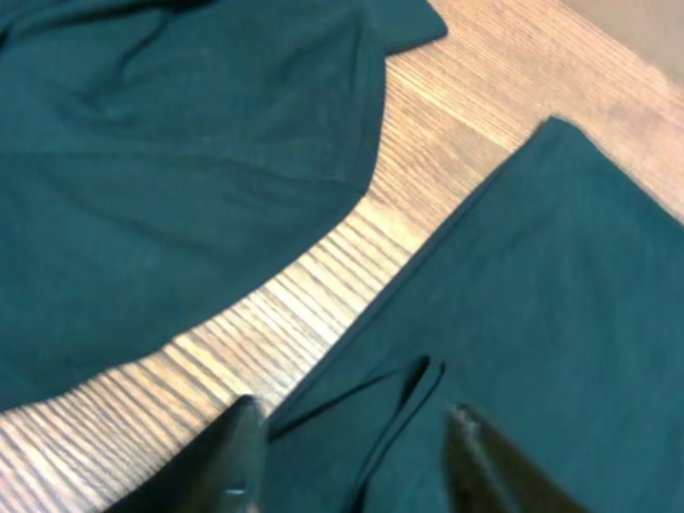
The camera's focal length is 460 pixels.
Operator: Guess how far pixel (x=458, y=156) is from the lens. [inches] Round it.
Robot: 11 in
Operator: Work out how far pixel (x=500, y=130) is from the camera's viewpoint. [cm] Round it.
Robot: 29 cm
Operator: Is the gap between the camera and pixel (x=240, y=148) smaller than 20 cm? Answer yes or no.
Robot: No
